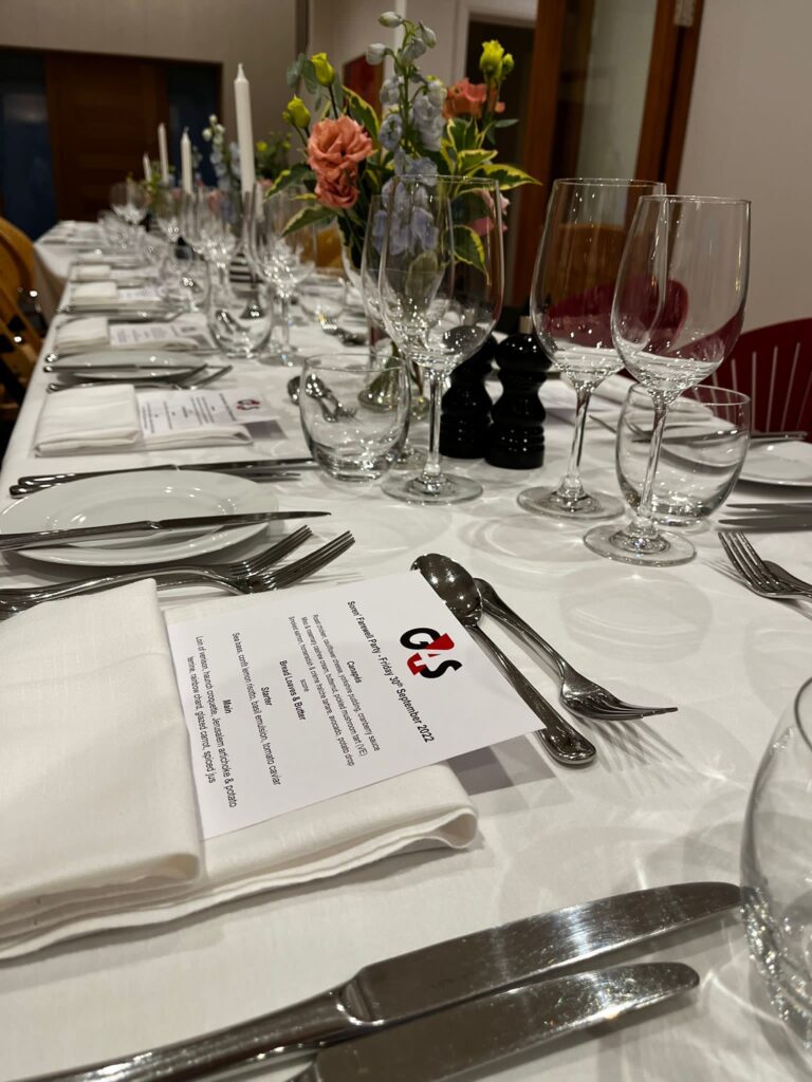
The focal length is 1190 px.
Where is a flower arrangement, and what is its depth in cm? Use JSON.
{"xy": [392, 135], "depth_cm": 91.1}
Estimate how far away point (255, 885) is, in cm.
51.1
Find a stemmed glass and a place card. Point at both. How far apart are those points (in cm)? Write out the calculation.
Stemmed glass: pixel (675, 332), depth ~ 77.0 cm
Place card: pixel (331, 694), depth ~ 59.8 cm
Difference in the image plane ~ 30.0 cm
Depth difference = 77.0 - 59.8 = 17.2 cm
Straight-line distance = sqrt(difference in the image plane**2 + depth difference**2) = sqrt(30.0**2 + 17.2**2) = 34.6 cm
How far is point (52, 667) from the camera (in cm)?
59.6
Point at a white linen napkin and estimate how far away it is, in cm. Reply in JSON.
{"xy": [114, 424], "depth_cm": 96.3}
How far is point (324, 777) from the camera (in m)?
0.55
